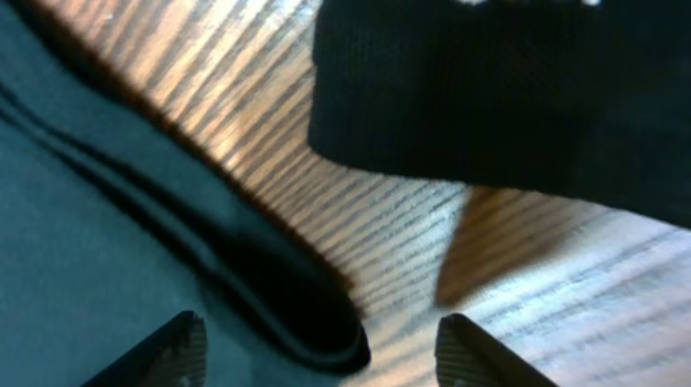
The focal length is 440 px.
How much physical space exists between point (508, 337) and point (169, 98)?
9.3 centimetres

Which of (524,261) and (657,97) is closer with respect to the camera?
(657,97)

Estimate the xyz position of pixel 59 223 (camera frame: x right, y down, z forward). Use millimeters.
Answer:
(-76, 8, 113)

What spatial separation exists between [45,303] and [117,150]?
0.065 metres

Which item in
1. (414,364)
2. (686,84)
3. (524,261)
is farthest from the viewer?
(414,364)

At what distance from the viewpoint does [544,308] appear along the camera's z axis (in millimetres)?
99

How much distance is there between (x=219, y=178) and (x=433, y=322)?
0.200 feet

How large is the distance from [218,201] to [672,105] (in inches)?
3.36

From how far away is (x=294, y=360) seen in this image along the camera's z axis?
0.122 m

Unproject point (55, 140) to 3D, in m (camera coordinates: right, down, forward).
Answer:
(-0.068, -0.012, 0.099)

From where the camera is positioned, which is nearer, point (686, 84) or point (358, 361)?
point (686, 84)

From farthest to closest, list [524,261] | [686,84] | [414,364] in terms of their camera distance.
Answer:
1. [414,364]
2. [524,261]
3. [686,84]

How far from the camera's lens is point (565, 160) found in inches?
2.73

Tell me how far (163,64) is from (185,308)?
67 mm

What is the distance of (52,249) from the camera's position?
0.117m

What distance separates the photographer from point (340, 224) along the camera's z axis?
98mm

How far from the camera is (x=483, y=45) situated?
0.198 feet

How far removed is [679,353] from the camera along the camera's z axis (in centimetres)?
9.8

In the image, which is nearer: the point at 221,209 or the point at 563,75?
the point at 563,75

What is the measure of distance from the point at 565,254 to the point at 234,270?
7.5 cm

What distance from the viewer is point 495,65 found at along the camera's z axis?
0.202 feet

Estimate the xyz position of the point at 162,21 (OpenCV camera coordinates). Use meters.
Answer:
(-0.035, -0.033, 0.080)

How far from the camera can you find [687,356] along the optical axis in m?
0.098
